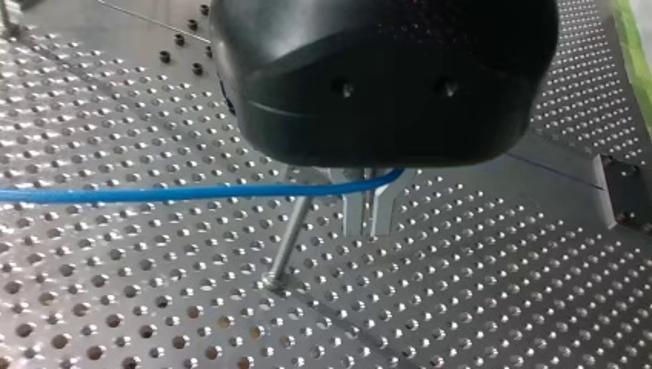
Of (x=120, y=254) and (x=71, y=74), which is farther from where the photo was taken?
(x=71, y=74)

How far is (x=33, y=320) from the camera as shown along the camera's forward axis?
0.855ft

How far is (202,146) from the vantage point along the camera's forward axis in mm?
375

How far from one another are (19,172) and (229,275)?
15.8cm

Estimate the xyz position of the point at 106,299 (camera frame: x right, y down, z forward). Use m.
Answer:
(-0.134, 0.060, 0.280)

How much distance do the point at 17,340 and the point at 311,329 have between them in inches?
6.46

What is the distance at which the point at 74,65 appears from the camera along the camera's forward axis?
15.32 inches

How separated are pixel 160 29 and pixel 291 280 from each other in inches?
11.24

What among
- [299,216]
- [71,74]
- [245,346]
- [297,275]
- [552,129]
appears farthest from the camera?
[552,129]

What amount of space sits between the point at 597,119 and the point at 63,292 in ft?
1.887

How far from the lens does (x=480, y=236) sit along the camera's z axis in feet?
1.286

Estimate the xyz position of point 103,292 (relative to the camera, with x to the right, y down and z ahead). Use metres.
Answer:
(-0.136, 0.056, 0.280)

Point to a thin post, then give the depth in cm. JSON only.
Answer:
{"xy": [288, 239], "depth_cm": 27.6}

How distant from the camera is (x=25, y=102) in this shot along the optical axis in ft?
1.156

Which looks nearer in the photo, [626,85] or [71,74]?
[71,74]

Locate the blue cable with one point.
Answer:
(154,191)

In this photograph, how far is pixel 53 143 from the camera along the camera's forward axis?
13.26 inches

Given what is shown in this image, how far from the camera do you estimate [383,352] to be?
0.997 ft

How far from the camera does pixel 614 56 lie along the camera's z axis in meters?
0.680
